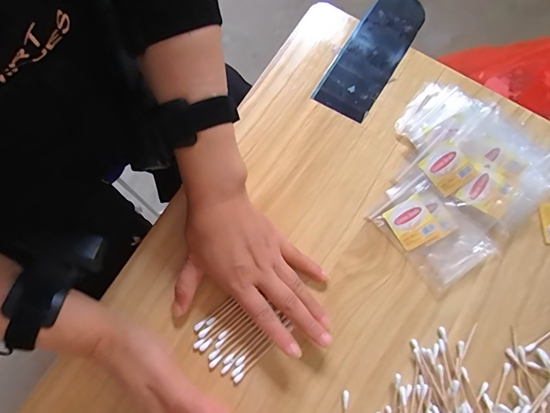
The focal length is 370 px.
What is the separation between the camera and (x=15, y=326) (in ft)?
0.808

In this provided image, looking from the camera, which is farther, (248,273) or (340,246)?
(340,246)

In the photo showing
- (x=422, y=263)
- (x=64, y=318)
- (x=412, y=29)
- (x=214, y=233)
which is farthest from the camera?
(x=412, y=29)

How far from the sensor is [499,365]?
36.0 cm

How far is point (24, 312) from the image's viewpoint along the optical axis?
24.4cm

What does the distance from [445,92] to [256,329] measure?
30.7cm

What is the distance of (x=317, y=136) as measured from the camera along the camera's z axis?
0.398m

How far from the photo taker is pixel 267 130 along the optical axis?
0.389 meters

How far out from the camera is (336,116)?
407 millimetres

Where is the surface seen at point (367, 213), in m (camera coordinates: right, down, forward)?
(0.090, 0.007, 0.381)

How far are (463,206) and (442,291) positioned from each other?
86mm

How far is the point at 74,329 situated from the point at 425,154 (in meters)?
0.350

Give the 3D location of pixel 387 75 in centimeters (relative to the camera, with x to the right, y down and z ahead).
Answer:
(12.2, -14.5, 42.6)

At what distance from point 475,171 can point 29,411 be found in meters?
0.477

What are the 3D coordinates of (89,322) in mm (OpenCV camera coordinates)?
(-137, 86, 264)

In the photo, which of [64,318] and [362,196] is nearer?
[64,318]

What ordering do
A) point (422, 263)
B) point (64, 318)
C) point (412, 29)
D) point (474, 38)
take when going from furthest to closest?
point (474, 38) > point (412, 29) > point (422, 263) > point (64, 318)

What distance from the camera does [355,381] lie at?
346 millimetres

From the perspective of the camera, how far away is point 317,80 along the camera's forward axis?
41.3 centimetres

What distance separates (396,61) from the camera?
0.436m

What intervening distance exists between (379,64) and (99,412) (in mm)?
448

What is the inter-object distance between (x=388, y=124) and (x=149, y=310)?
30.3 centimetres
